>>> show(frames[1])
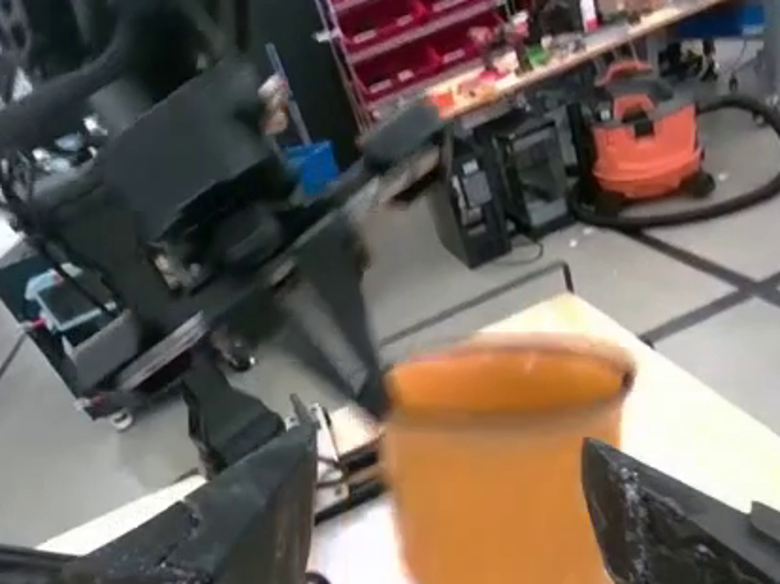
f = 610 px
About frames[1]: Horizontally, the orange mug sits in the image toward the right.
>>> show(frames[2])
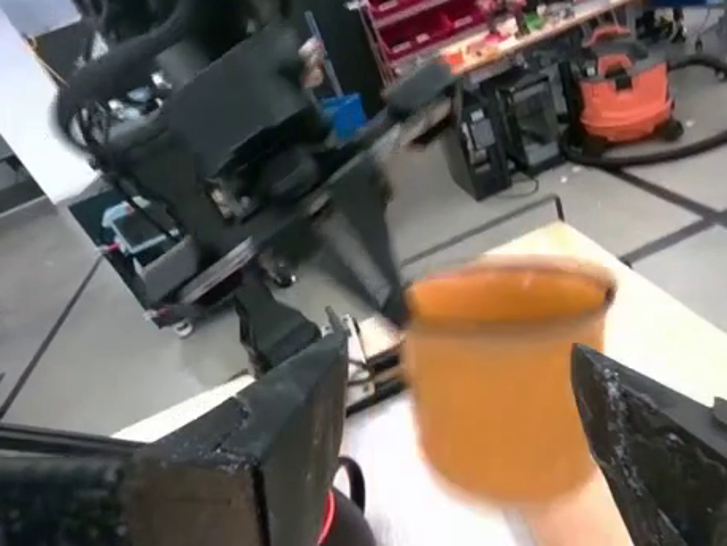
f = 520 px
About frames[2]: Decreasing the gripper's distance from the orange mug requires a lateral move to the right.
